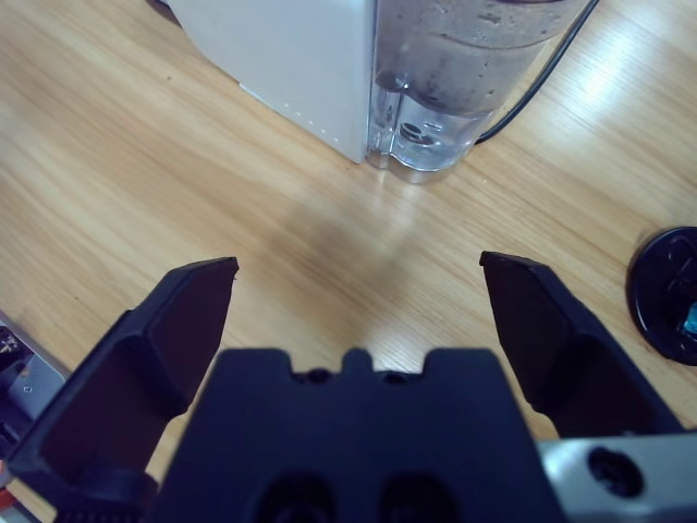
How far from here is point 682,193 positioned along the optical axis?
26.4cm

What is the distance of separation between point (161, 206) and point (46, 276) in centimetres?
11.0

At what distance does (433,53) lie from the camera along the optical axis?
0.433 ft

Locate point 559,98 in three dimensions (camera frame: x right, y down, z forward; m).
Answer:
(0.172, -0.152, 0.273)

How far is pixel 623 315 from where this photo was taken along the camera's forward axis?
0.254 m

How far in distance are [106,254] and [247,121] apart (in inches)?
6.26

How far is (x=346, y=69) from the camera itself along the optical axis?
6.47 inches

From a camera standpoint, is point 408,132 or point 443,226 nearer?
point 408,132

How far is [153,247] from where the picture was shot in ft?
0.858

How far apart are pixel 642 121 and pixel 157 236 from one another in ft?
1.375

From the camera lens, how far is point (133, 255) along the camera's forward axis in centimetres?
26.1

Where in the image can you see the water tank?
[468,76]

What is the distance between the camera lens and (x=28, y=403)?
0.240m

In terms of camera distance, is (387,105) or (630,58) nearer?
(387,105)

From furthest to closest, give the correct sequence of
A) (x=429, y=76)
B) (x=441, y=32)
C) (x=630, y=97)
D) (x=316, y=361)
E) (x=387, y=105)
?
(x=630, y=97) → (x=316, y=361) → (x=387, y=105) → (x=429, y=76) → (x=441, y=32)

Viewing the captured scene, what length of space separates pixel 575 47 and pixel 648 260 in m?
0.195

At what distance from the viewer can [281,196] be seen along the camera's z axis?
266mm

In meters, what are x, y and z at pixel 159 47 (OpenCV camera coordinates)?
(-0.174, -0.202, 0.281)
